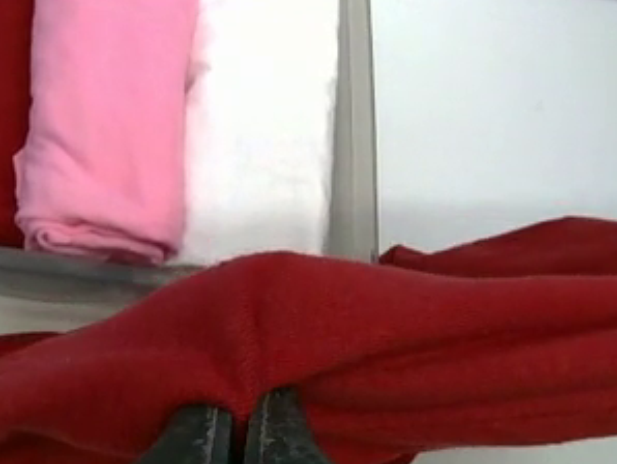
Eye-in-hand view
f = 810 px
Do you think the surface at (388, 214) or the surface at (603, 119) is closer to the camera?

surface at (388, 214)

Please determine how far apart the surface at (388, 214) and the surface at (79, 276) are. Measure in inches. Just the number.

11.0

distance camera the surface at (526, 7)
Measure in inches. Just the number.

32.2

